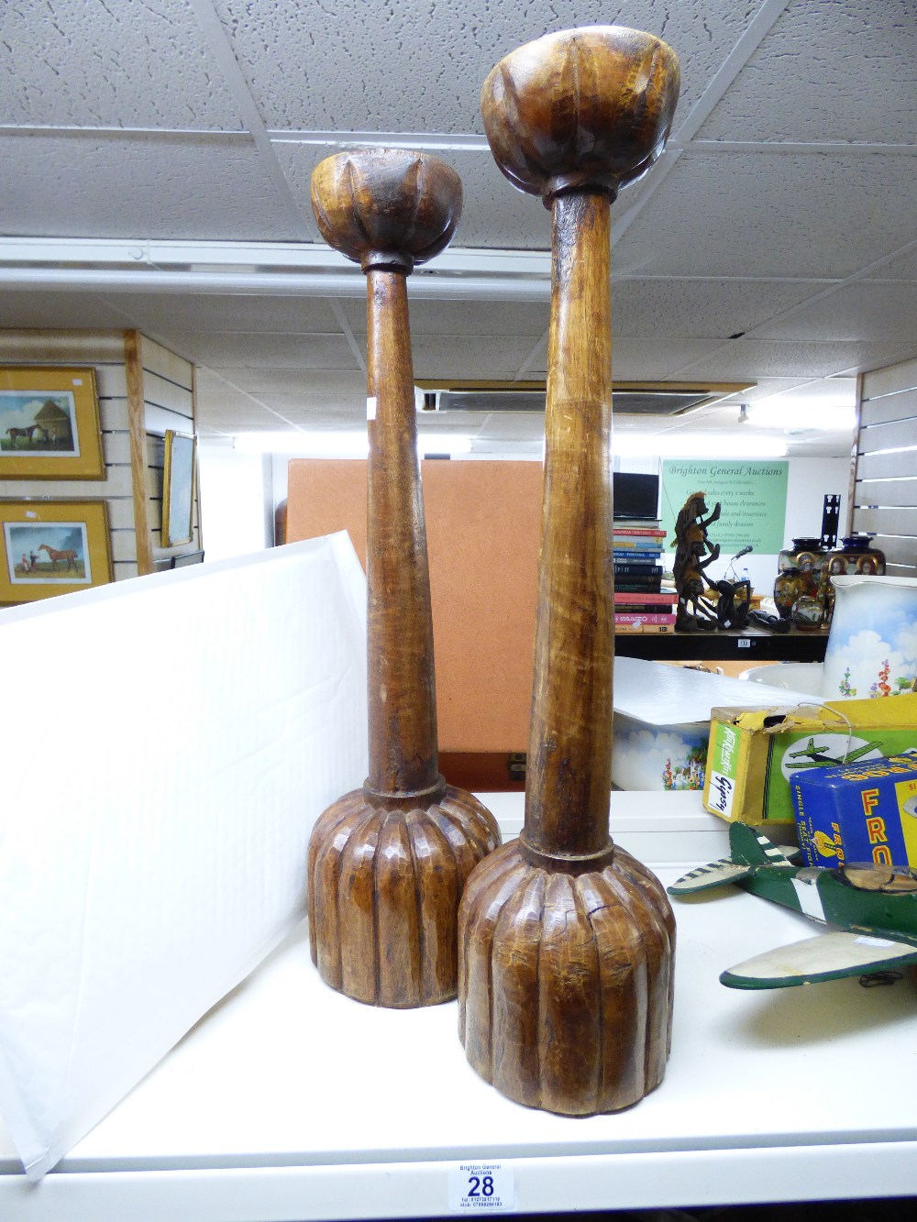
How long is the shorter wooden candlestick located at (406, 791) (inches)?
28.6 in
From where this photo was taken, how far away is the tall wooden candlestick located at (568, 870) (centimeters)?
61.2 cm
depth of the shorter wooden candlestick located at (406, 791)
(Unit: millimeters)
729 mm
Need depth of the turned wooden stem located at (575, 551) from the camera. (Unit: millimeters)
596 mm
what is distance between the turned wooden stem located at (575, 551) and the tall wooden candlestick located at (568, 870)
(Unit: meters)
0.233 m
